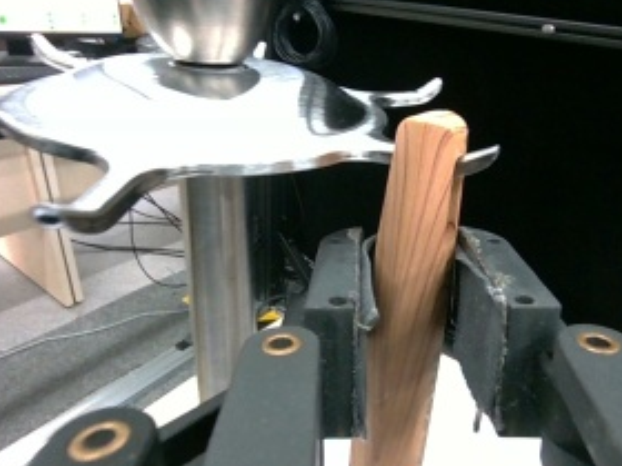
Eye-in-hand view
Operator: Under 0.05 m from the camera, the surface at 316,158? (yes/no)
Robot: no
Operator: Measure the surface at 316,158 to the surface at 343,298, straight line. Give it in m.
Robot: Roughly 0.031 m.
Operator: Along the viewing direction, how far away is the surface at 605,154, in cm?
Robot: That's 97.3 cm.
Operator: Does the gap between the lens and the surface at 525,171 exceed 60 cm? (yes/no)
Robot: yes
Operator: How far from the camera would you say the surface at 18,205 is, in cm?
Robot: 158.6 cm, roughly.
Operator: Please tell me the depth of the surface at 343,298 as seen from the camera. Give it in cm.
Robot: Maybe 8.1 cm.
